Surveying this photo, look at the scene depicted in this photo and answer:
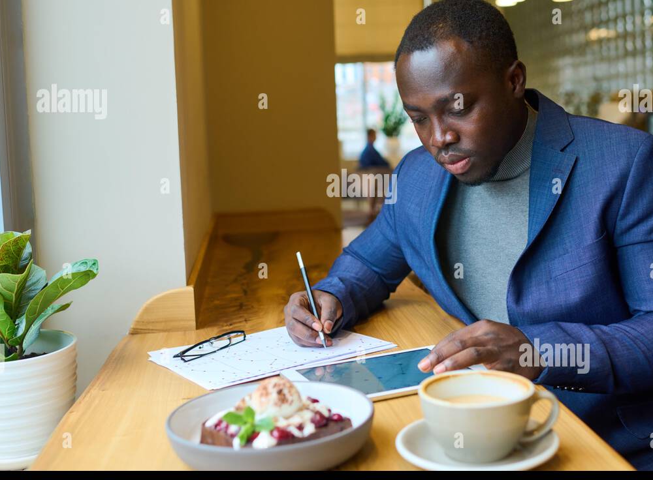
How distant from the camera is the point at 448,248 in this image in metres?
1.65

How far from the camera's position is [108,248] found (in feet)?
5.66

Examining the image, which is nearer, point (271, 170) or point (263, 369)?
point (263, 369)

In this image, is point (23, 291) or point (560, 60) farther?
point (560, 60)

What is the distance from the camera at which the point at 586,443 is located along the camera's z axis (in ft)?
2.97

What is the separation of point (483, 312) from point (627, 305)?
11.8 inches

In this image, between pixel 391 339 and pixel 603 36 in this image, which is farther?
pixel 603 36

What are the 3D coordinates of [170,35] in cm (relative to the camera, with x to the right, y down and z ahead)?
(-33, -44, 164)

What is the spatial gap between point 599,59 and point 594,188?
24.4ft

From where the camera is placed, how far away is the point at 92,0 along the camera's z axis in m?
1.63

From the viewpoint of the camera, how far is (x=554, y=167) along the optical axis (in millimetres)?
1420

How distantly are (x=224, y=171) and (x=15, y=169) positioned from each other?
198 centimetres

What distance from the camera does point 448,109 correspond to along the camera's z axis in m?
1.36

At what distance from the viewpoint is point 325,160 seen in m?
3.70

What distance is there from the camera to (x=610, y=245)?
1.37 meters

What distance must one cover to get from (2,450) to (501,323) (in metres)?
0.84

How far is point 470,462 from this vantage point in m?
0.84

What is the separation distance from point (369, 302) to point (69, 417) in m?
0.75

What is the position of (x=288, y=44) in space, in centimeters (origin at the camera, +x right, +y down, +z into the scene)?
(-18, -94, 365)

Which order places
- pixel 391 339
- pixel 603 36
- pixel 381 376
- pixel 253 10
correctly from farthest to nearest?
pixel 603 36, pixel 253 10, pixel 391 339, pixel 381 376

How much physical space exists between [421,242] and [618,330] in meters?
0.54

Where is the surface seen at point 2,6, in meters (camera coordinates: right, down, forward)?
(-0.68, -0.49, 1.62)

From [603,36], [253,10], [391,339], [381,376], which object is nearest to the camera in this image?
[381,376]
